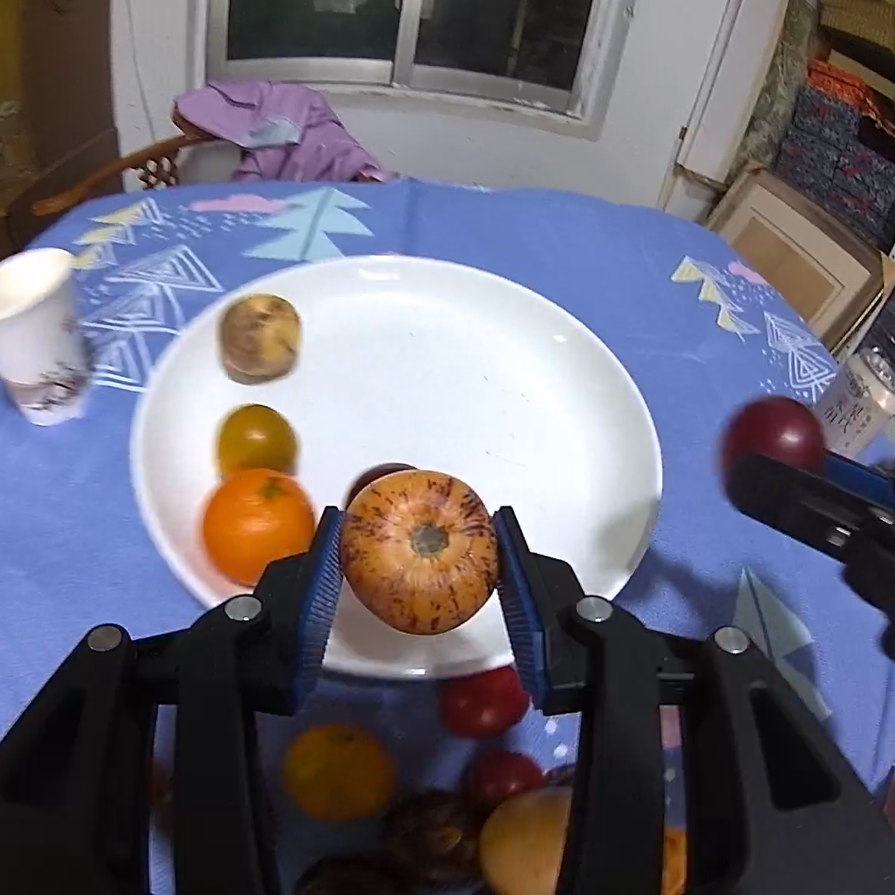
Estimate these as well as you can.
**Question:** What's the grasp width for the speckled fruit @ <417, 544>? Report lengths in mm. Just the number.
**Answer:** 36

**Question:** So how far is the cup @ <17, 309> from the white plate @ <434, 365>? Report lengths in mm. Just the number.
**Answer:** 234

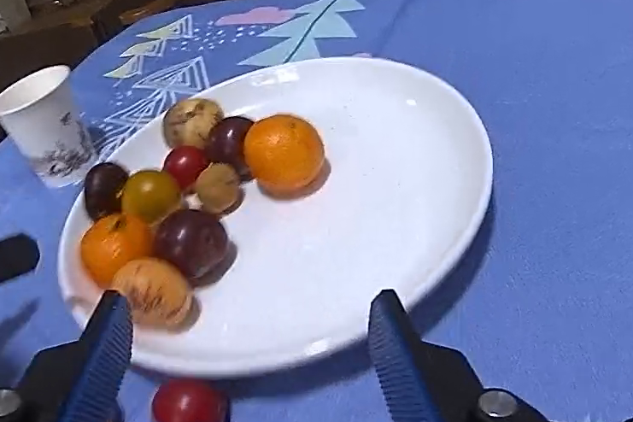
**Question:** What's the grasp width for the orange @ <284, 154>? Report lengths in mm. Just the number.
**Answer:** 45

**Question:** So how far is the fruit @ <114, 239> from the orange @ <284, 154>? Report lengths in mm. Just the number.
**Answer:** 106

